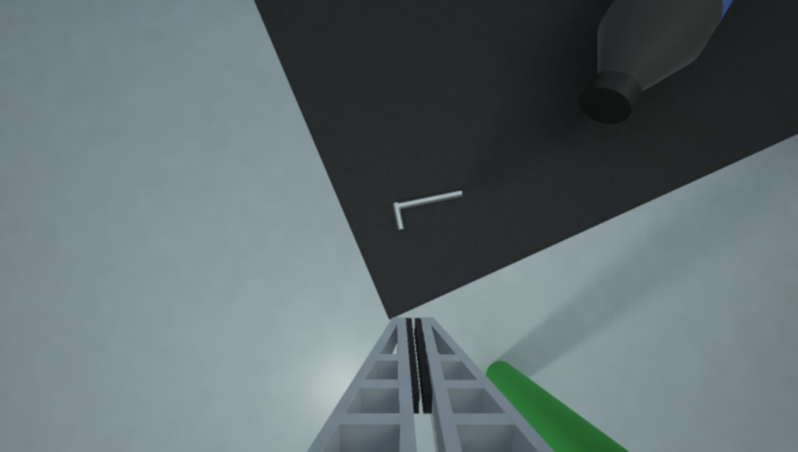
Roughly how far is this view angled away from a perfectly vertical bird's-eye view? approximately 10 degrees
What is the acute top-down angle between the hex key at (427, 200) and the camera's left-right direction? approximately 12 degrees
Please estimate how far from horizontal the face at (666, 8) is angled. approximately 27 degrees
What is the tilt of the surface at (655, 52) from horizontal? approximately 28 degrees
